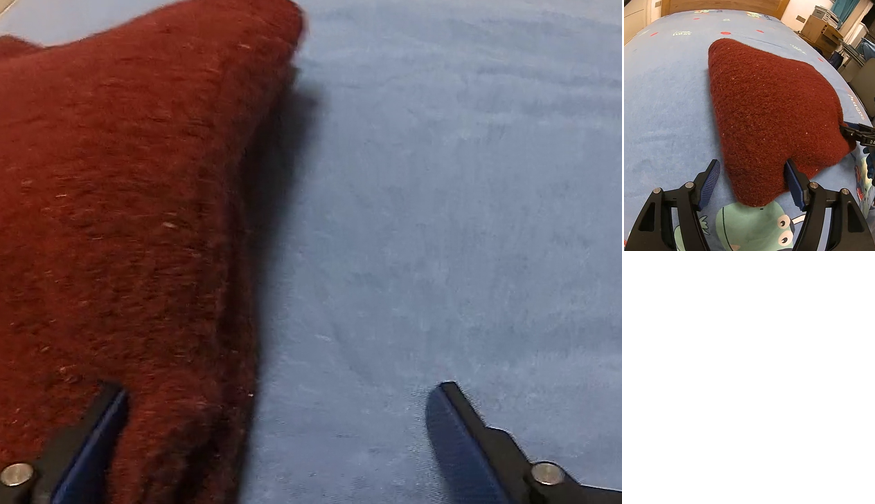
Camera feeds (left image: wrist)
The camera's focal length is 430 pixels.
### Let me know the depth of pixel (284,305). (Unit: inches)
That's 5.1 inches.

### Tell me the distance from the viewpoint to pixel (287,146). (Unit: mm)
Somewhere near 163 millimetres.

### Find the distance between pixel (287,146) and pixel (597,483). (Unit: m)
The distance is about 0.156 metres.

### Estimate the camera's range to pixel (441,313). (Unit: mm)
About 118 millimetres from the camera.

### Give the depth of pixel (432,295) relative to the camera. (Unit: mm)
It's about 121 millimetres away.

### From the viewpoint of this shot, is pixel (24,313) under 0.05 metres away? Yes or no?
No.

